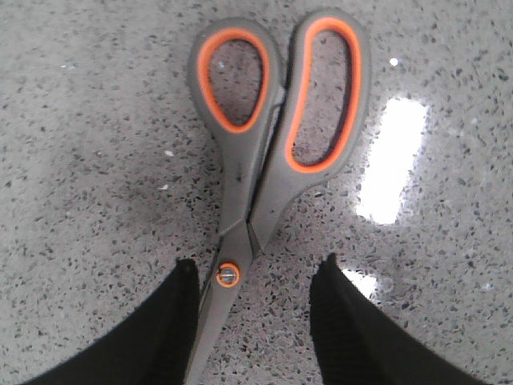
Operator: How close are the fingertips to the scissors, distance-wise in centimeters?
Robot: 6.3 cm.
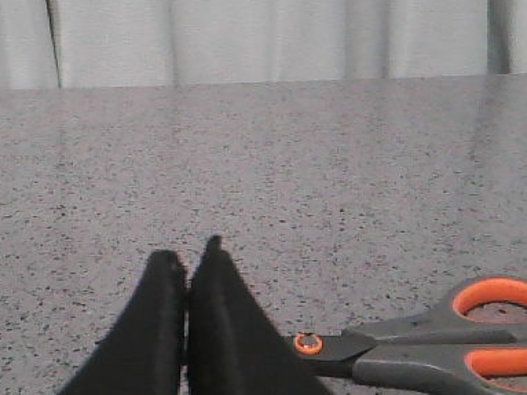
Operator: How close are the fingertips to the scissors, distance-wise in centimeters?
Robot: 17.1 cm.
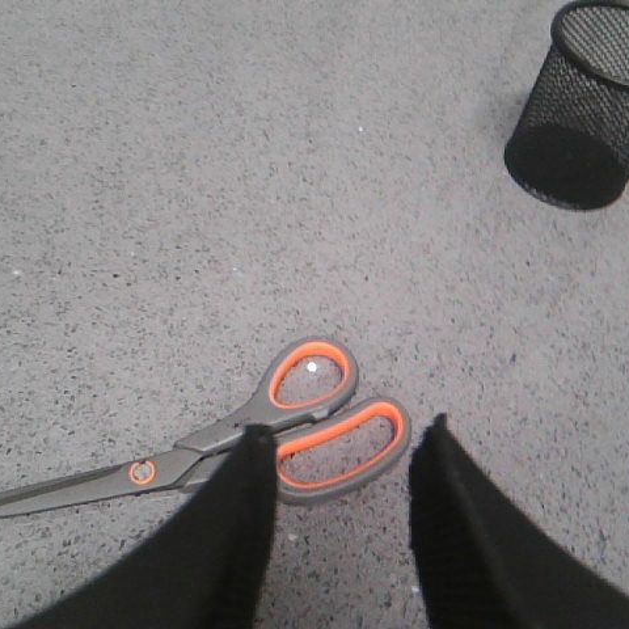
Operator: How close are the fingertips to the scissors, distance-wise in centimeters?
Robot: 18.6 cm.
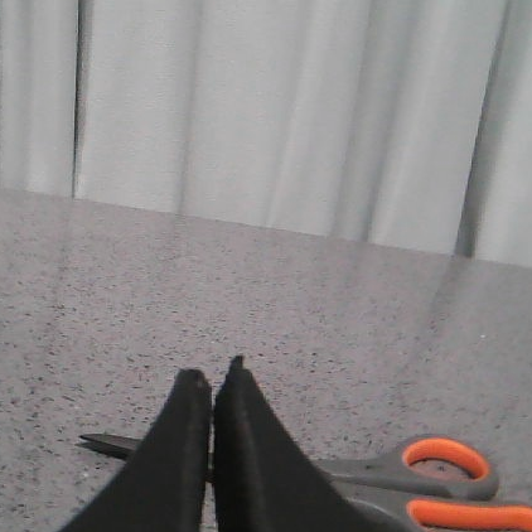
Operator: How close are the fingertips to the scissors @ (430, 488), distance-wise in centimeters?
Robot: 19.0 cm.
